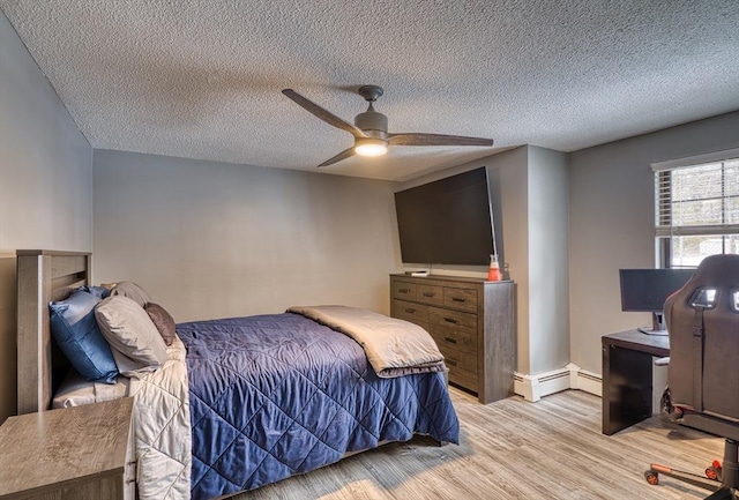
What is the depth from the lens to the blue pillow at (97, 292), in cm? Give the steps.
Edges: (83, 286), (109, 296)
Physical size parallel to the image plane ≈ 16.4 cm
Size in the image = √((109 − 83)² + (296 − 286)²) = 28 px
Focal length ≈ 380 px
Distance = focal length × physical size / size in the image = 380 × 16.4 / 28 = 222.6 cm
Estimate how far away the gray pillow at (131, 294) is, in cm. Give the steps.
Edges: (112, 286), (150, 300)
Physical size parallel to the image plane ≈ 26.3 cm
Size in the image = √((150 − 112)² + (300 − 286)²) = 40 px
Distance = focal length × physical size / size in the image = 380 × 26.3 / 40 = 249.8 cm
